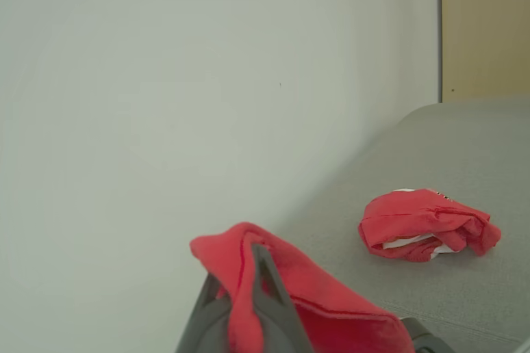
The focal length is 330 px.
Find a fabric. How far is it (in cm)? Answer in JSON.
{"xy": [405, 214], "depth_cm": 45.4}
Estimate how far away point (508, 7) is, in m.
1.371
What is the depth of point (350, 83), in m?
1.050
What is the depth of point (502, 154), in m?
0.696
